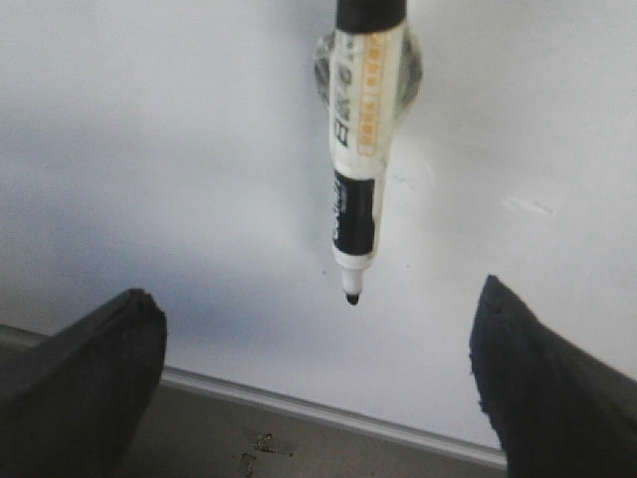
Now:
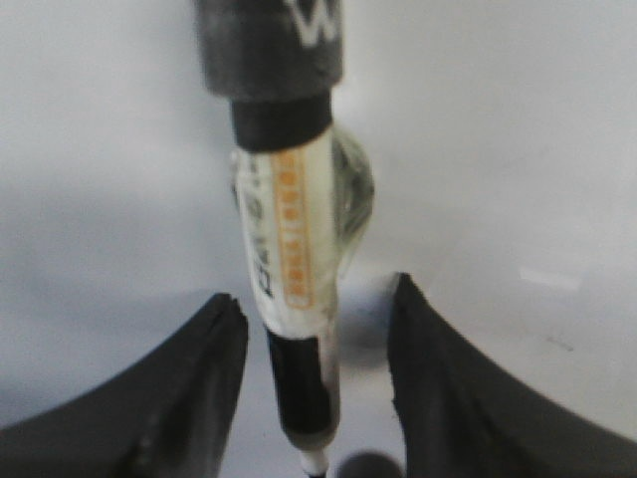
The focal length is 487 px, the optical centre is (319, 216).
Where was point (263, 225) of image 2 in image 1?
[350, 89]
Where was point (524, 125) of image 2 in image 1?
[538, 30]
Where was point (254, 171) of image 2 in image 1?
[350, 48]
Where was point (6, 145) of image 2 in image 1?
[132, 27]
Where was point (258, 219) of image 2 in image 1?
[346, 85]
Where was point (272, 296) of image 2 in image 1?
[347, 145]
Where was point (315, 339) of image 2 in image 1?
[372, 180]
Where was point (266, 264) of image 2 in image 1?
[346, 120]
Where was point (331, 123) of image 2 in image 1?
[406, 17]
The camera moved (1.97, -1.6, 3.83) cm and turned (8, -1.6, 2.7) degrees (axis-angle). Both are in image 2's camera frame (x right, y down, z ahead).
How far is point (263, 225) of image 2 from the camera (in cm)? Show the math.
In image 1: (350, 89)
Lens distortion: small
Corrected for the turn = (350, 89) rotated by (-8, 1.6, -2.7) degrees = (358, 158)
Shift in x = 358 − 263 = 95 px
Pixels from centre = 358 − 319 = 39 px
Depth = (focal length × move right − pixels from centre × move ahead) ÷ shift = (487 × 1.97 − 39 × 3.83) ÷ 95 = (959.39 − 149.37) ÷ 95 = 810.02 ÷ 95 = 8.5 cm
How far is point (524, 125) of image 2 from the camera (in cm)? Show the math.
In image 1: (538, 30)
Lens distortion: small
Corrected for the turn = (538, 30) rotated by (-8, 1.6, -2.7) degrees = (537, 93)
Shift in y = 93 − 125 = -32 px
Pixels from centre = 93 − 216 = -123 px
Depth = (focal length × move down − pixels from centre × move ahead) ÷ shift = (487 × (-1.6) − (-123) × 3.83) ÷ (-32) = (-779.2 − (-471.09)) ÷ (-32) = -308.11 ÷ (-32) = 9.6 cm
